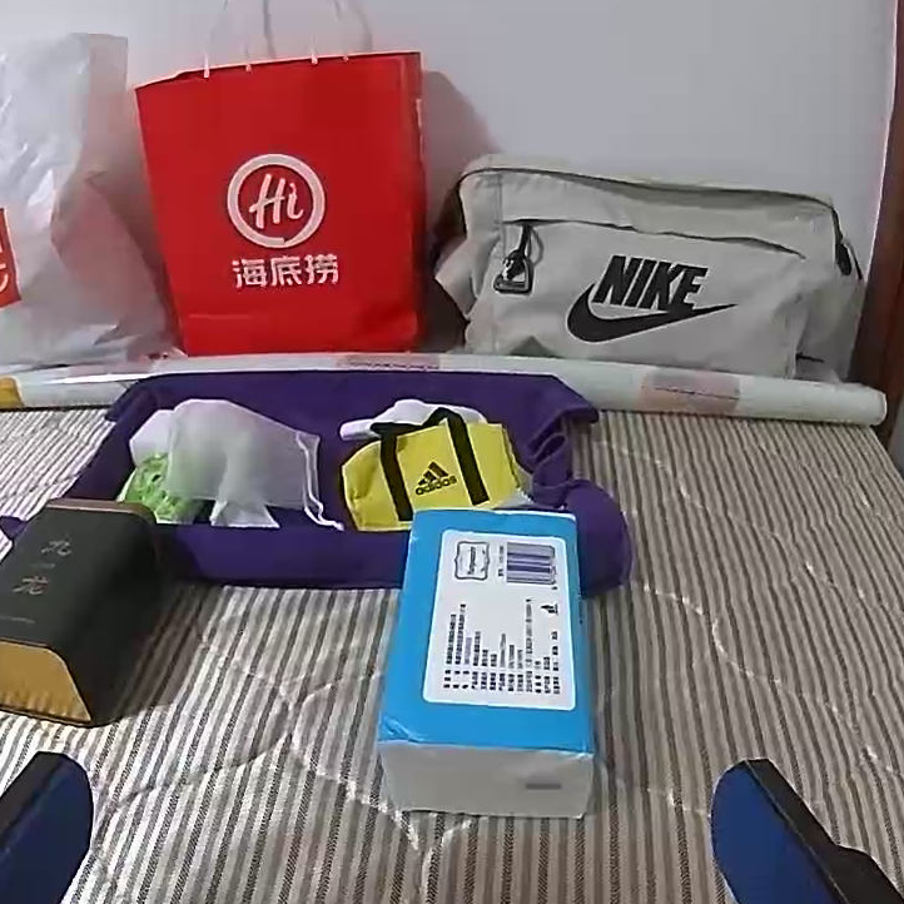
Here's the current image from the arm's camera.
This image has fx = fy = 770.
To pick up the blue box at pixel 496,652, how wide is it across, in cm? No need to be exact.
Somewhere near 9 cm.
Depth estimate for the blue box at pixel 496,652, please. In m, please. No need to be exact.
Around 0.34 m.
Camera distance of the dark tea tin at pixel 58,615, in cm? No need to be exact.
It's roughly 36 cm from the lens.
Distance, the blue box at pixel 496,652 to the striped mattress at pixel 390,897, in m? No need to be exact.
About 0.12 m, straight-line.
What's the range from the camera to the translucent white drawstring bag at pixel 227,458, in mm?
The camera is 504 mm from the translucent white drawstring bag at pixel 227,458.
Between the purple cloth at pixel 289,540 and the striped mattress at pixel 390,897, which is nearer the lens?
The striped mattress is closer to the camera.
